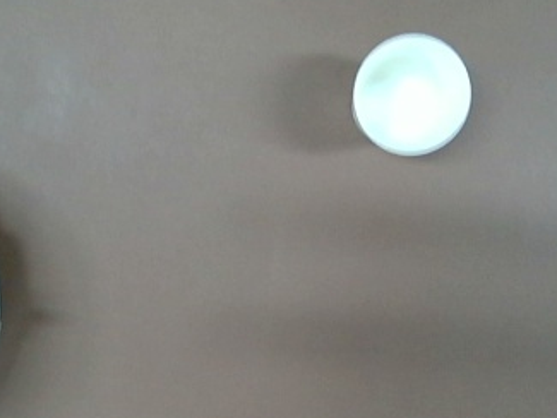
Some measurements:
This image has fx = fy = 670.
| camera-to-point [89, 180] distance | 52.3 cm |
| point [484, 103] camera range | 53.8 cm |
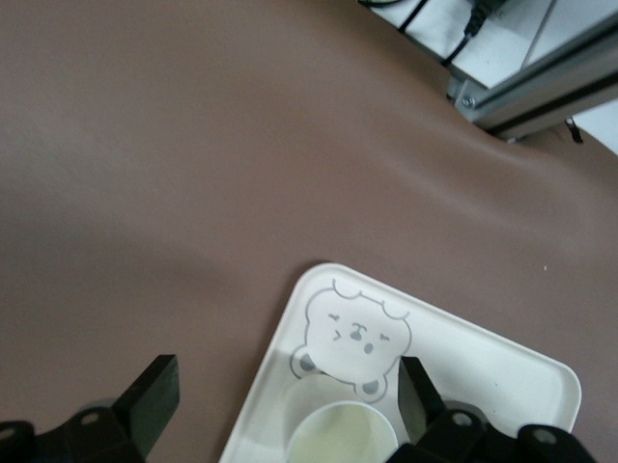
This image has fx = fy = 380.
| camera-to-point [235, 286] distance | 31.1 cm |
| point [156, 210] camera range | 30.0 cm |
